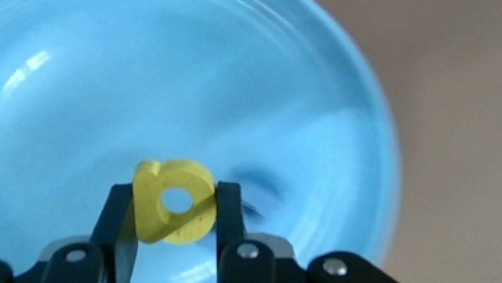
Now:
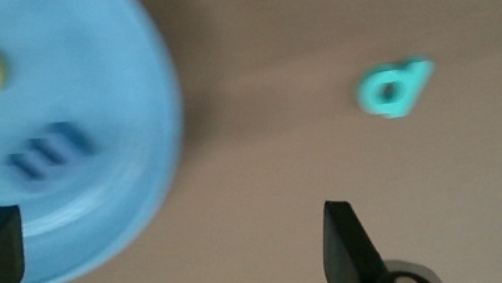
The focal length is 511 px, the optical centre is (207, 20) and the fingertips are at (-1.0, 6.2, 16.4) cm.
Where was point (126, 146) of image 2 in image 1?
[325, 168]
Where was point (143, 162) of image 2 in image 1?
[357, 175]
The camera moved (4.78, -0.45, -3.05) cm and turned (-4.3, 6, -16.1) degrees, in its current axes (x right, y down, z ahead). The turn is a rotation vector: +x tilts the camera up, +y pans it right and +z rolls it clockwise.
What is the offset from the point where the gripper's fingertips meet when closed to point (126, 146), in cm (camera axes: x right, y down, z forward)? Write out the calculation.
In image 1: (325, 168)
Lens distortion: small
Corrected for the turn = (325, 168) rotated by (4.3, -6, 16.1) degrees = (230, 144)
Parallax in x = 230 - 126 = 104 px
Pixels from centre = 230 - 207 = 23 px
Depth = (focal length * move right - pixels from centre * move ahead) / parallax = (511 * 4.78 - 23 * (-3.05)) / 104 = (2442.58 - (-70.15)) / 104 = 2512.73 / 104 = 24.2 cm
Right of the camera = (x - centre x) * depth / focal length = (126 - 207) * 24.2 / 511 = -3.8 cm
Down from the camera = (y - centre y) * depth / focal length = (146 - 20) * 24.2 / 511 = 6.0 cm
Offset = (right, down, depth) - fingertips = (-3.8, 6.0, 24.2) - (-1.0, 6.2, 16.4) = (-2.8, -0.2, 7.8) cm
Between the fingers? no
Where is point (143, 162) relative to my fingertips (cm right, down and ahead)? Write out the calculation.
In image 1: (357, 175)
Lens distortion: small
Corrected for the turn = (357, 175) rotated by (4.3, -6, 16.1) degrees = (257, 158)
Parallax in x = 257 - 143 = 114 px
Pixels from centre = 257 - 207 = 50 px
Depth = (focal length * move right - pixels from centre * move ahead) / parallax = (511 * 4.78 - 50 * (-3.05)) / 114 = (2442.58 - (-152.5)) / 114 = 2595.08 / 114 = 22.8 cm
Right of the camera = (x - centre x) * depth / focal length = (143 - 207) * 22.8 / 511 = -2.9 cm
Down from the camera = (y - centre y) * depth / focal length = (162 - 20) * 22.8 / 511 = 6.3 cm
Offset = (right, down, depth) - fingertips = (-2.9, 6.3, 22.8) - (-1.0, 6.2, 16.4) = (-1.9, 0.1, 6.4) cm
Between the fingers? no
